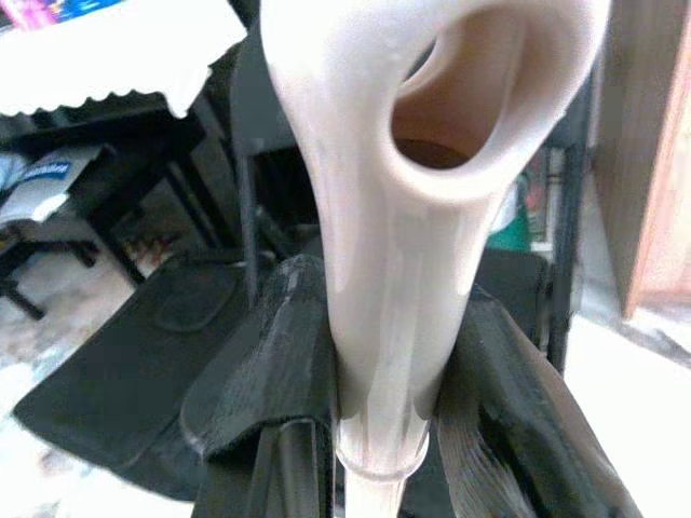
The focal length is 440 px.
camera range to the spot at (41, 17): 78.6 cm
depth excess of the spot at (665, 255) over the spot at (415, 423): 70.5 cm
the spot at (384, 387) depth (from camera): 7.2 cm
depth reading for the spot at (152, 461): 72.7 cm
